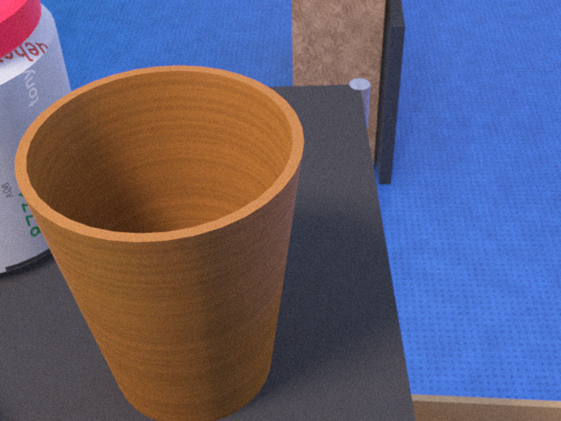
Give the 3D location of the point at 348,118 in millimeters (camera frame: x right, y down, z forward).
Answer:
(33, -45, 388)

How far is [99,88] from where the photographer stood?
241mm

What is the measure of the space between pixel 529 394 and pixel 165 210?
1755 mm

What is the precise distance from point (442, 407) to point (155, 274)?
2.150 feet

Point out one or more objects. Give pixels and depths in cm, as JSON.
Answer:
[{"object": "cup", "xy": [163, 176], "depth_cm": 26.7}]

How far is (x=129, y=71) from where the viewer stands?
0.25 meters

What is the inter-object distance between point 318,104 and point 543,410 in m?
0.53

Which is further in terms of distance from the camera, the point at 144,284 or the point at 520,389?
the point at 520,389

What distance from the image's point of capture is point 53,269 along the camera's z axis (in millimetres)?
317

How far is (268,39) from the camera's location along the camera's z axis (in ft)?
10.14

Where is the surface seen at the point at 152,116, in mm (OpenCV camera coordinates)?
(-41, -30, 253)

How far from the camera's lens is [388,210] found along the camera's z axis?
2.34 m

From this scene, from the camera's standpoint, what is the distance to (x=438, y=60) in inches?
116.09

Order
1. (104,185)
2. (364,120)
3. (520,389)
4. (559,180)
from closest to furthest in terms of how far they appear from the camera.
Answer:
(104,185) < (364,120) < (520,389) < (559,180)

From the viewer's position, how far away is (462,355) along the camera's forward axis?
1.95 meters

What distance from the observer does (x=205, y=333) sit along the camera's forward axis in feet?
0.73

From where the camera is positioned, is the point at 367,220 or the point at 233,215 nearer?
the point at 233,215

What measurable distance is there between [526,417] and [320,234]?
1.838 ft
